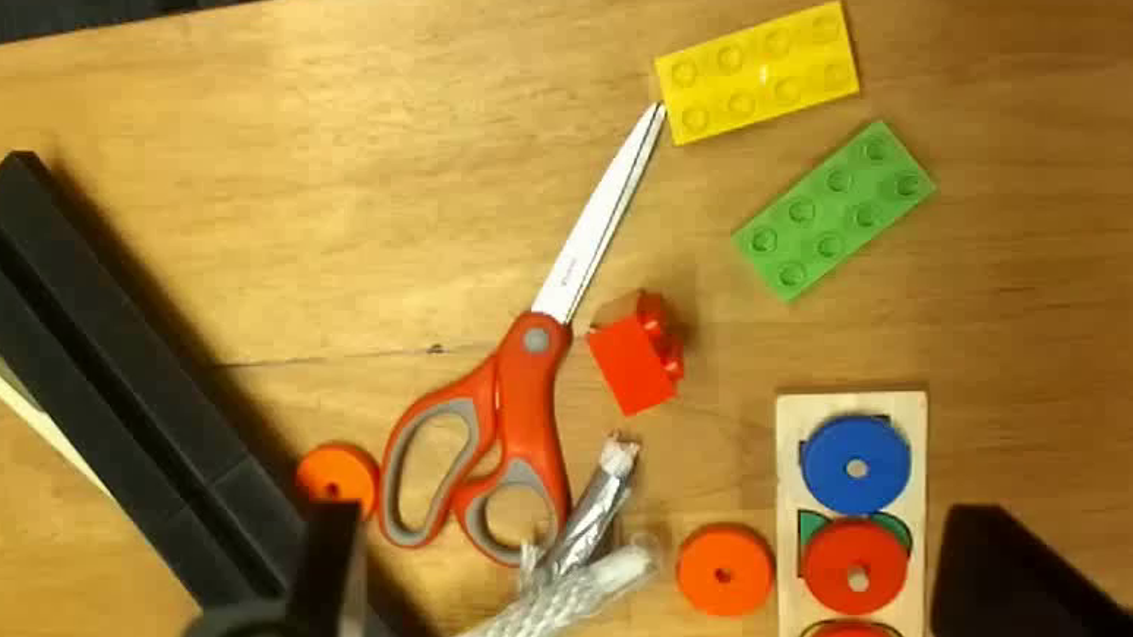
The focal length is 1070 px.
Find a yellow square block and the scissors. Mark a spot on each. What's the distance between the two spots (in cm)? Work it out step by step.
Yellow square block: pixel (772, 68), depth ≈ 37.5 cm
Scissors: pixel (498, 397), depth ≈ 42.7 cm
Gap in the image plane ≈ 14.8 cm
Depth gap = 42.7 - 37.5 = 5.2 cm
Distance = √(gap in the image plane² + depth gap²) = √(14.8² + 5.2²) = 15.7 cm
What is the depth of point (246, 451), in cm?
43.1
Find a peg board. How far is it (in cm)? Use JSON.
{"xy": [804, 409], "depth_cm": 40.4}
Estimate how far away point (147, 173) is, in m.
0.45
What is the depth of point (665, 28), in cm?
39.2
